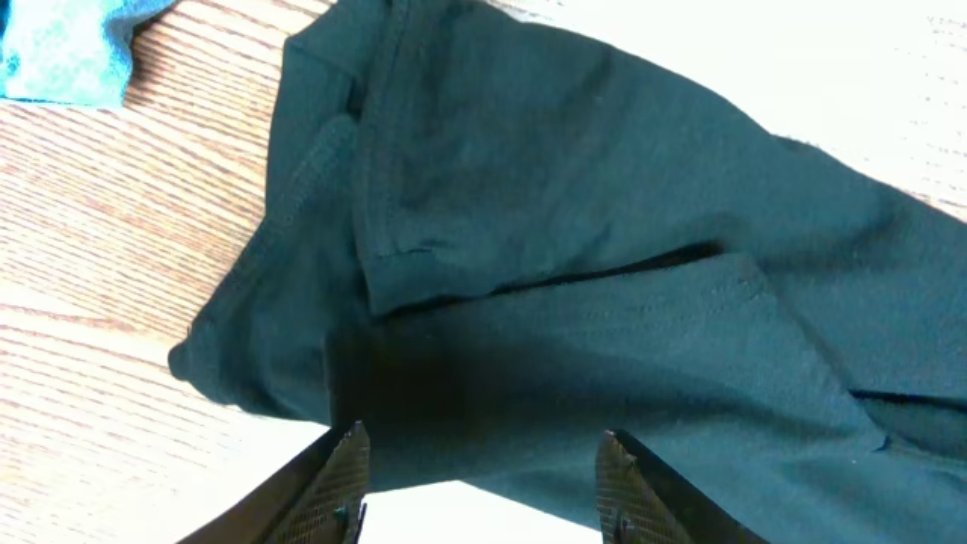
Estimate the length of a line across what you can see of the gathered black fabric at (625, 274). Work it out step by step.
True span ≈ 19.1 cm
Edges: (547, 511), (690, 82)
Span in pixels = √((690 - 547)² + (511 - 82)²) = 452 px
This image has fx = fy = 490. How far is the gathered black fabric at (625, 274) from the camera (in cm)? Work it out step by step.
Depth = focal length · true span / span in pixels = 490 · 19.1 / 452 = 20.7 cm
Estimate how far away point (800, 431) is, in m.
0.200
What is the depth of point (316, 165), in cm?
18.8
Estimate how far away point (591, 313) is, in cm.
19.4
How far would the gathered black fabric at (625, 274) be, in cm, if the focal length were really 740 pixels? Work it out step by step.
Depth = focal length · true span / span in pixels = 740 · 19.1 / 452 = 31.3 cm
